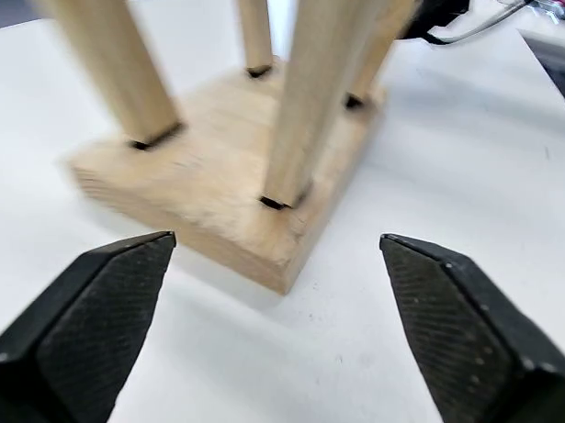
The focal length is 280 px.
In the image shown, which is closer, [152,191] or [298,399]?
[298,399]

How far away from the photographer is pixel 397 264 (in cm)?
8.7

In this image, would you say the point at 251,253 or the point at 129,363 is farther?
the point at 251,253

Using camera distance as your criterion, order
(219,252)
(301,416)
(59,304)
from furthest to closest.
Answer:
(219,252)
(301,416)
(59,304)

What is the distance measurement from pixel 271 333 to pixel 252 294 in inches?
0.93

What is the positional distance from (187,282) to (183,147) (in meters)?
0.09

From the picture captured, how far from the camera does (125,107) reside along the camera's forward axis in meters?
0.16

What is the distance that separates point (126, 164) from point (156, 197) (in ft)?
0.12

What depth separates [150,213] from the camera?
159 millimetres

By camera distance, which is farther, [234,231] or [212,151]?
[212,151]

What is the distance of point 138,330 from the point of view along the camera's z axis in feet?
0.25

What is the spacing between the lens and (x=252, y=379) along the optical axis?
12.0 cm

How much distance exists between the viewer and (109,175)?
0.16m

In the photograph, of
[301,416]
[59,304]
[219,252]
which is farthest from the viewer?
[219,252]

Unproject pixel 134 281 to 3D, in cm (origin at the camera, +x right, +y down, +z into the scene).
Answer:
(-4.0, 1.9, 7.5)

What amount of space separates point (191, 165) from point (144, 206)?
0.04m

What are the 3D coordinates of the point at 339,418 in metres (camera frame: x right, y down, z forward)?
(0.024, 0.087, 0.112)

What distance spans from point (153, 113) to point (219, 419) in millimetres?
167

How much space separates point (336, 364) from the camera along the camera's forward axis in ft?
0.42

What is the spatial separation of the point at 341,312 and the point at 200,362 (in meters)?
0.07

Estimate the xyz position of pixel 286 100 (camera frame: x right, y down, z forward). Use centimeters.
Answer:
(0.1, -4.4, 11.4)

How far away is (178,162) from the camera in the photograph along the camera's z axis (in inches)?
6.87

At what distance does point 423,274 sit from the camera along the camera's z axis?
7.1 cm
